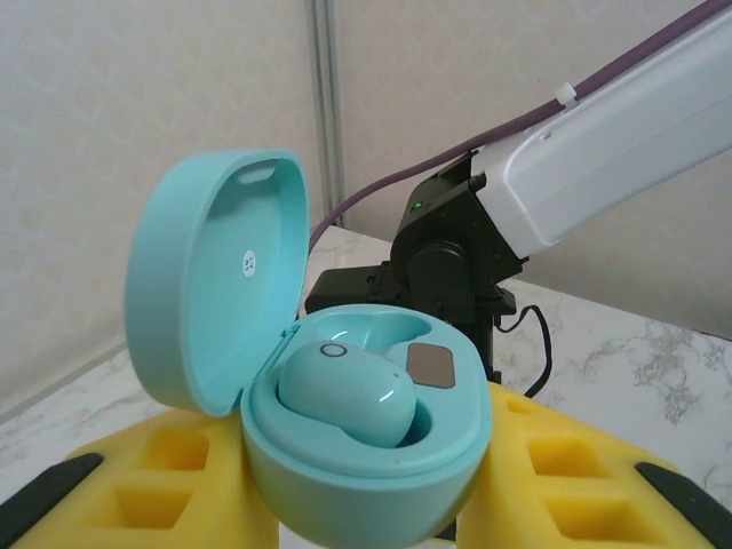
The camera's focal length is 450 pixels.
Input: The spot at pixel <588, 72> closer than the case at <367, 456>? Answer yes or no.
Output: no
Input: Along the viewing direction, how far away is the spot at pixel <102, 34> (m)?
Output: 0.485
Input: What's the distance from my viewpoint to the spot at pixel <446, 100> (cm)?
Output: 69.9
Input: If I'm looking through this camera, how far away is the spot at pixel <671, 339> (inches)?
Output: 22.3
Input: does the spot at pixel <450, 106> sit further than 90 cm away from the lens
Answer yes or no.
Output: no
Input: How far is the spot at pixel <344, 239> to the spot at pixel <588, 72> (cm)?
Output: 45.7
